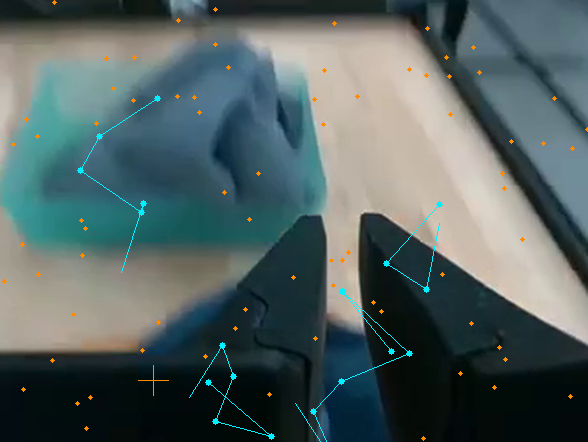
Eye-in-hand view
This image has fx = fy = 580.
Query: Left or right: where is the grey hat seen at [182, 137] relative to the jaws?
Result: Left.
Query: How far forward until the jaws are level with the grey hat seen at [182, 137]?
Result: 304 millimeters.
